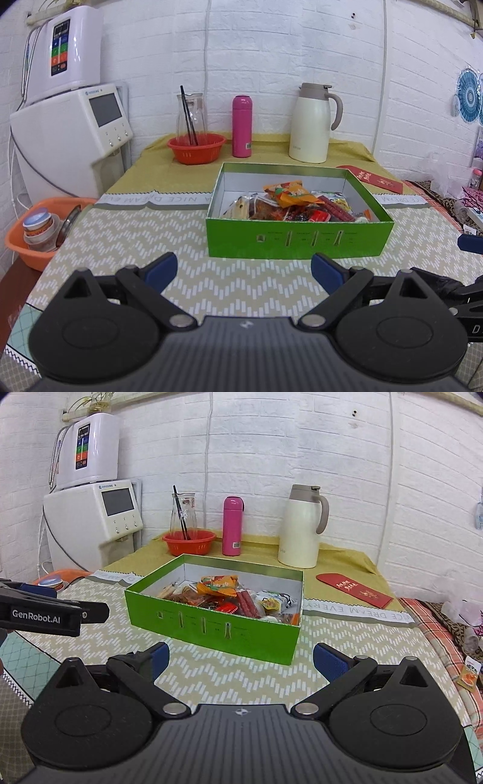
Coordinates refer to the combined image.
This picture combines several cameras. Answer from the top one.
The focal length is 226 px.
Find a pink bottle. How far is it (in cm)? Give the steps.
Pixel: (241, 130)
Opposite edges: (231, 126), (251, 126)
Apparent size = 251 - 231 = 20 px
Actual size ≈ 6.3 cm
Depth = focal length × actual size / apparent size = 226 × 6.3 / 20 = 71.2 cm
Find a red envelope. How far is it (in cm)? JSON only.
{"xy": [369, 179], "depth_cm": 60.2}
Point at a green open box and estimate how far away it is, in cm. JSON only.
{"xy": [299, 240], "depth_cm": 29.6}
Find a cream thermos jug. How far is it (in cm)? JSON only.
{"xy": [311, 123], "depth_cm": 64.6}
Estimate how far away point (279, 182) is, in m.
0.478
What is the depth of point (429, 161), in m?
0.836
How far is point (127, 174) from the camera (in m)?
0.567
